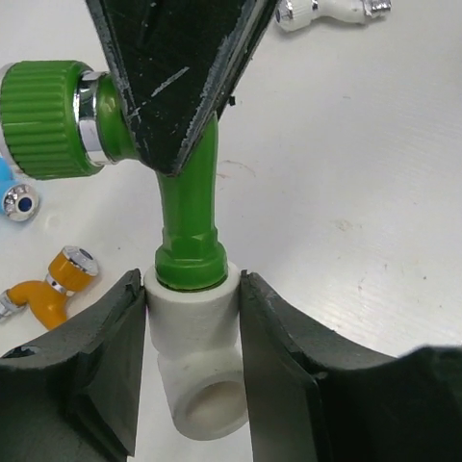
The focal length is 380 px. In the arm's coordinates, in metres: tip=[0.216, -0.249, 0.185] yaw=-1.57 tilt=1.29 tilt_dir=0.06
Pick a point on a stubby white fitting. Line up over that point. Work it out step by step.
Stubby white fitting: pixel (193, 324)
Spot straight below the gripper: (195, 280)
Offset right in the picture ≈ 0.003 m
Offset up in the picture ≈ -0.020 m
Picture right, in the arm's axes = (cos(yaw), sin(yaw)) = (cos(-1.57), sin(-1.57)) = (0.001, -1.000)
Picture up, in the arm's axes = (-sin(yaw), cos(yaw)) = (1.000, 0.001)
Move = offset right · picture right + offset up · picture up = 0.003 · (0.001, -1.000) + (-0.020) · (1.000, 0.001) = (-0.020, -0.003) m
Goal = tip + move = (0.216, -0.249) + (-0.020, -0.003) = (0.196, -0.252) m
Distance to move = √((-0.020)² + (-0.003)²) = 0.02022 m
Lined up before moving (within 0.02 m)? 0.02022 ≥ 0.02, so no
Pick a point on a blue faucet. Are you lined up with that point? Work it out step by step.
Blue faucet: pixel (8, 196)
Spot straight below the gripper: (195, 280)
Offset right in the picture ≈ -0.217 m
Offset up in the picture ≈ 0.134 m
Picture right, in the arm's axes = (cos(yaw), sin(yaw)) = (cos(-1.57), sin(-1.57)) = (0.001, -1.000)
Picture up, in the arm's axes = (-sin(yaw), cos(yaw)) = (1.000, 0.001)
Move = offset right · picture right + offset up · picture up = -0.217 · (0.001, -1.000) + 0.134 · (1.000, 0.001) = (0.134, 0.217) m
Goal = tip + move = (0.216, -0.249) + (0.134, 0.217) = (0.350, -0.032) m
Distance to move = √(0.134² + 0.217²) = 0.255 m
Lined up (within 0.02 m)? 0.255 ≥ 0.02, so no
